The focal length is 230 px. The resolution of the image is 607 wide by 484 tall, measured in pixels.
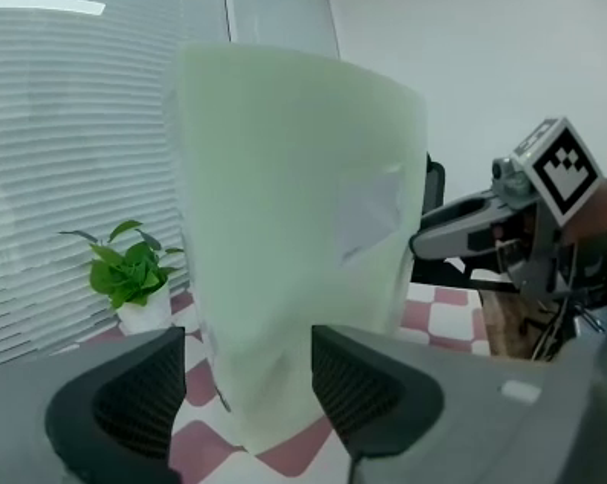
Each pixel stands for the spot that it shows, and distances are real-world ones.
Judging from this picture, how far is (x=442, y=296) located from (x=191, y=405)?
468 millimetres

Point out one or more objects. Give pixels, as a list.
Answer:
- box (297, 212)

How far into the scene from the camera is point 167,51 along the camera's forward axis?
0.393m

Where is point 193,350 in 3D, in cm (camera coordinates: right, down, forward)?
(-17.1, 18.3, 33.3)

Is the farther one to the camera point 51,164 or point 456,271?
point 456,271

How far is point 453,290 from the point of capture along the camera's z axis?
460mm

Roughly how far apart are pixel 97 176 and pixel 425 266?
5.006ft

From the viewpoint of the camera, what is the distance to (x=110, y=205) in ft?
1.189

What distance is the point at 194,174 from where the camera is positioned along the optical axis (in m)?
0.092

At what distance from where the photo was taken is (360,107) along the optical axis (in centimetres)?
12.4

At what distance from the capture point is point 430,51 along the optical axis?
4.081 ft

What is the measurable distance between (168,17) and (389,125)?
26.49 inches

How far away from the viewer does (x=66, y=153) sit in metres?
0.262

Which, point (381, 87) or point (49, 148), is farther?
point (49, 148)

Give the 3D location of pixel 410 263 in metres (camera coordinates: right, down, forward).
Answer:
(0.119, 0.025, 0.256)

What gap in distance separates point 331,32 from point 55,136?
1803mm

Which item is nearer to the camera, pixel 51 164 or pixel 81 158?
pixel 51 164

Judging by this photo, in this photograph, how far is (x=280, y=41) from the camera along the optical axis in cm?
78.8
